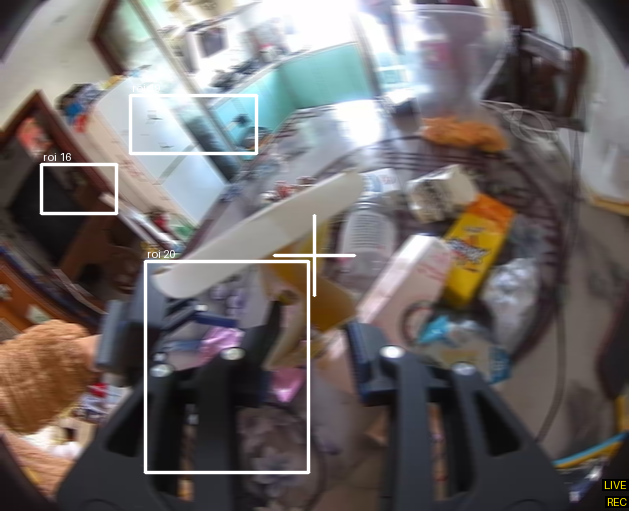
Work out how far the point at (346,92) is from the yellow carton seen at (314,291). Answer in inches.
Approx. 111.9 in.
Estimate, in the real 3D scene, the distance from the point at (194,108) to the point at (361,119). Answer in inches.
Approx. 64.9 in.
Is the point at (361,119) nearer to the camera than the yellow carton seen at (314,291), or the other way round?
The yellow carton seen at (314,291).
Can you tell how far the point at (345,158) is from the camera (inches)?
Approx. 17.4 in.
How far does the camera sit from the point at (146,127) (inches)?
Approx. 50.1 in.
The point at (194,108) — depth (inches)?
Approx. 59.7 in.
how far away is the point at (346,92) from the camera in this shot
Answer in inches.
Approx. 91.0 in.
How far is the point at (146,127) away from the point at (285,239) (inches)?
Approx. 74.5 in.
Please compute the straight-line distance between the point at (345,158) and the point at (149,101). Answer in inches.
Approx. 67.7 in.
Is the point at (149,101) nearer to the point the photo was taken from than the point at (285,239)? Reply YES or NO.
NO.
